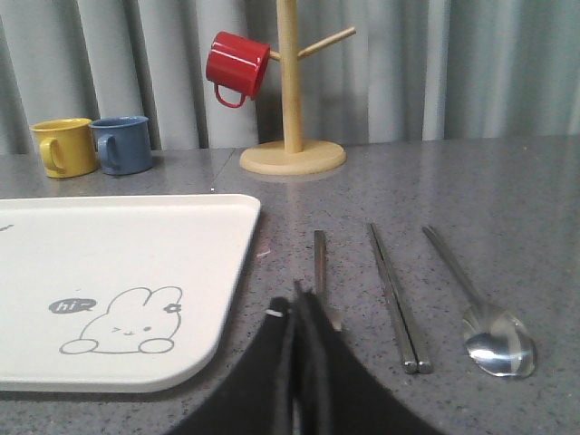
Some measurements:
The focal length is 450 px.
Give me the depth of the spot at (413, 68).
667 mm.
Which is nearer in depth, the spot at (166, 197) or the spot at (139, 167)?
The spot at (166, 197).
Length of the straight line joining the spot at (463, 352) and the spot at (35, 33)?
733 mm.
